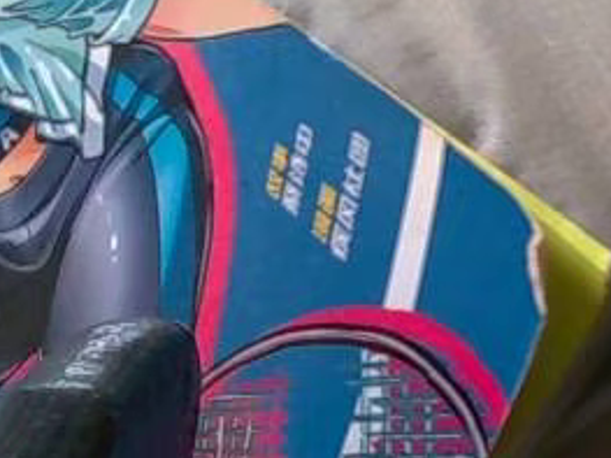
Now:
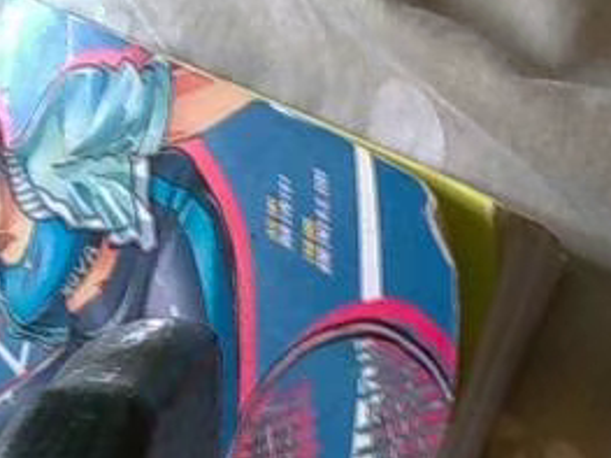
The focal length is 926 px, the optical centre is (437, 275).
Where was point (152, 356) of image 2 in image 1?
on the gripper
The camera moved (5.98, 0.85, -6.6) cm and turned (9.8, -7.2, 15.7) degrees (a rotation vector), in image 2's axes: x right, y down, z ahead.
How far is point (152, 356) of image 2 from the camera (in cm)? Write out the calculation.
In image 1: it moves with the camera, so can't triangulate
Estimated depth ≈ 8.2 cm
